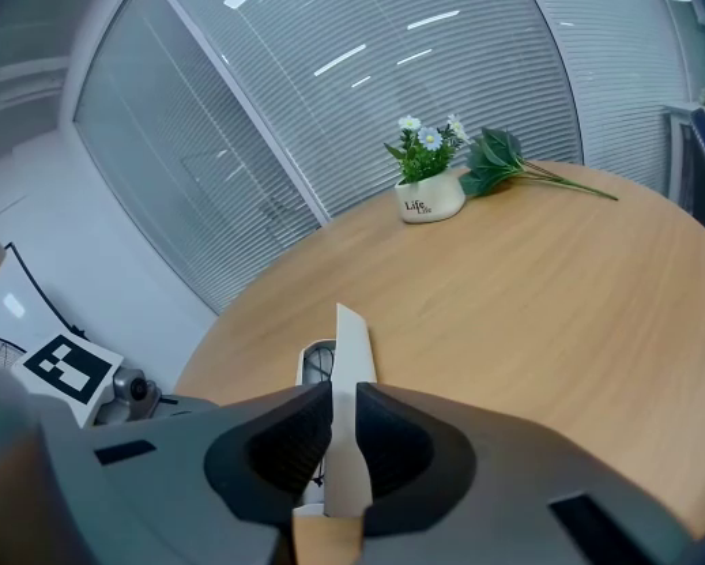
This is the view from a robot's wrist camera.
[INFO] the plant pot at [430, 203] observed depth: 34.9 centimetres
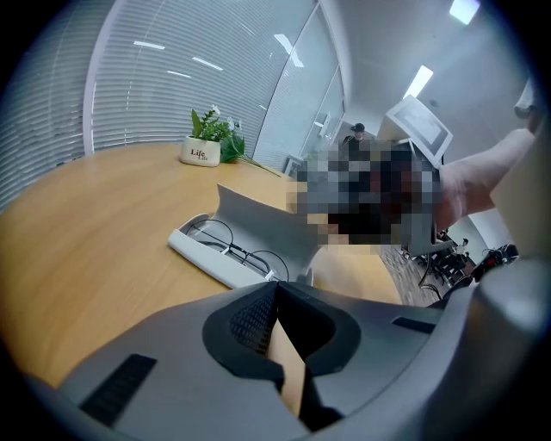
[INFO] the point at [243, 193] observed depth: 29.9 centimetres
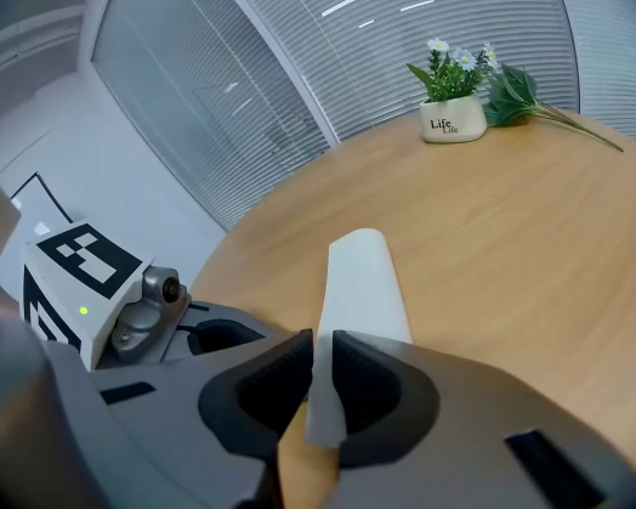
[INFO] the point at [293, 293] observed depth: 22.4 centimetres
